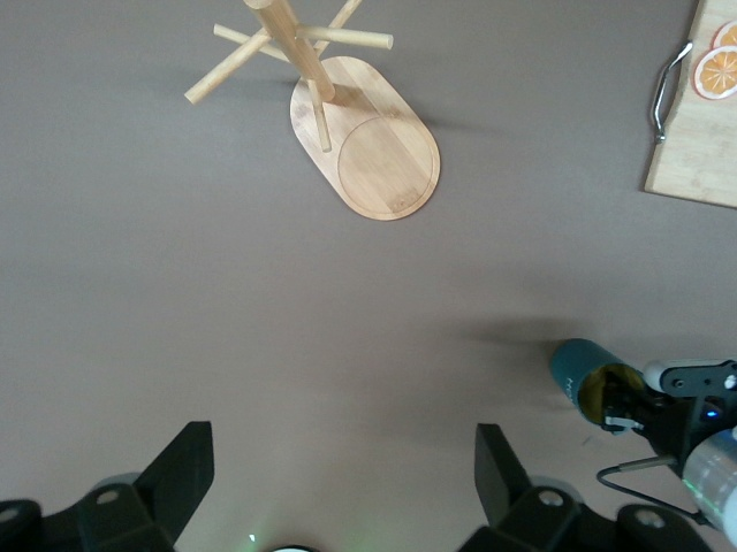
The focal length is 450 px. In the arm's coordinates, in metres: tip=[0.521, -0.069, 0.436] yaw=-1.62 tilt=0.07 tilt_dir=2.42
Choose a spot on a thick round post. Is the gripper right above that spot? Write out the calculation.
Thick round post: pixel (274, 22)
Spot straight below the gripper: (379, 279)
Offset right in the picture ≈ -0.063 m
Offset up in the picture ≈ 0.220 m
Picture right, in the arm's axes = (cos(yaw), sin(yaw)) = (cos(-1.62), sin(-1.62)) = (-0.049, -0.999)
Picture up, in the arm's axes = (-sin(yaw), cos(yaw)) = (0.999, -0.049)
Move = offset right × picture right + offset up × picture up = -0.063 × (-0.049, -0.999) + 0.220 × (0.999, -0.049) = (0.223, 0.052) m
Goal = tip + move = (0.521, -0.069) + (0.223, 0.052) = (0.744, -0.017) m
Length of the move = √(0.223² + 0.052²) = 0.229 m
Lined up (within 0.02 m)? 0.229 ≥ 0.02, so no
